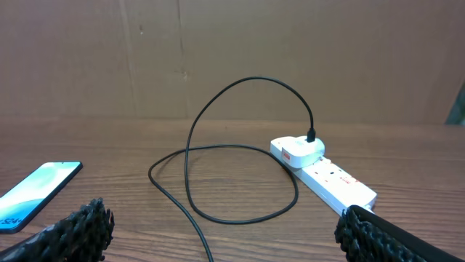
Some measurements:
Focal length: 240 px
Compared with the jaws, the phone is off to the left.
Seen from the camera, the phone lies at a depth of 356 millimeters.
